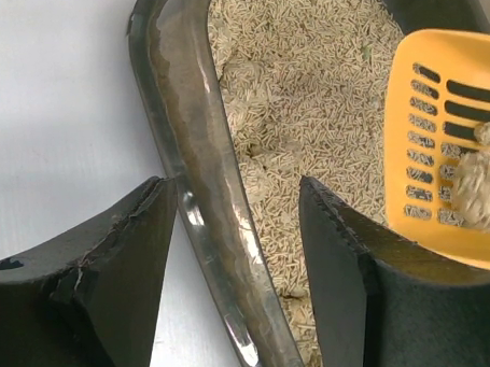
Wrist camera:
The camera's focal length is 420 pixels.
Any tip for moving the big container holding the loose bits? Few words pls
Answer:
Keep it level, avoid spilling.
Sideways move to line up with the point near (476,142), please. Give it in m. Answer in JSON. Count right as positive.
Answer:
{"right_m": 0.114}
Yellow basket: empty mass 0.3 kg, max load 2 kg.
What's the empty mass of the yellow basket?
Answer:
The yellow basket's empty mass is 0.3 kg.
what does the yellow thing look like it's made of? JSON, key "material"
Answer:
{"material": "plastic"}
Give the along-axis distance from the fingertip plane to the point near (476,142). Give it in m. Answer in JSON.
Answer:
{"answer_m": 0.044}
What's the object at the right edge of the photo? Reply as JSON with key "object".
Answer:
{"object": "yellow slotted plastic basket"}
